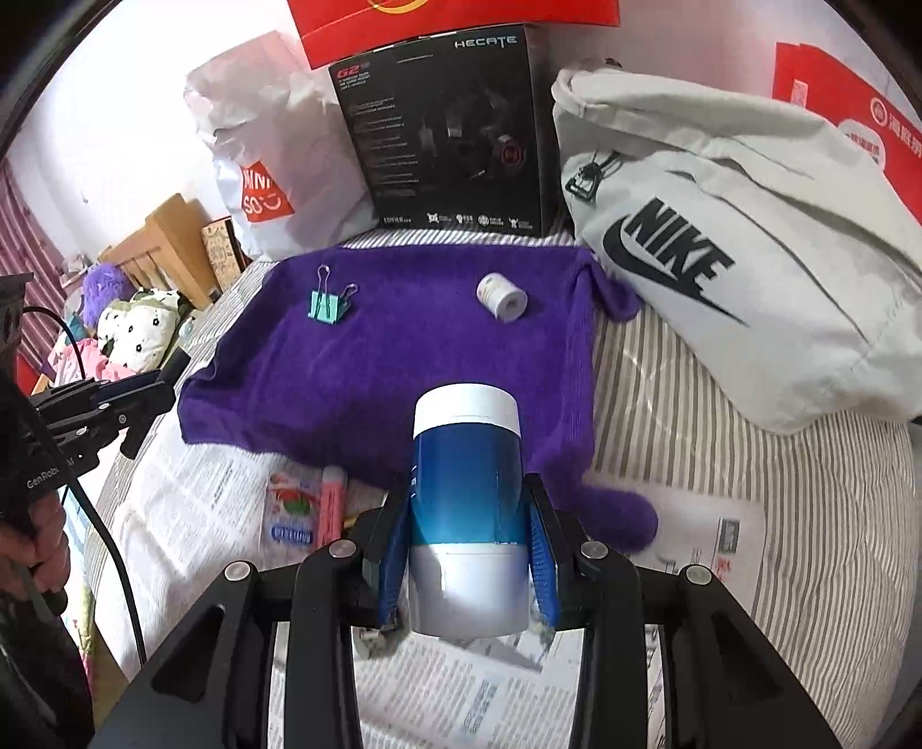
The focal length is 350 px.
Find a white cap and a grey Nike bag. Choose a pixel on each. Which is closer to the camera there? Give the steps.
White cap: at (468, 401), depth ~ 10.7 cm
Grey Nike bag: at (741, 214), depth ~ 15.0 cm
Comparison: 10.7 < 15.0
Closer to the camera: white cap
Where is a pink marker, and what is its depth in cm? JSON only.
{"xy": [334, 479], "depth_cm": 21.7}
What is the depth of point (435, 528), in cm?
8.9
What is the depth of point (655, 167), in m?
0.209
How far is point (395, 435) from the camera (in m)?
0.238
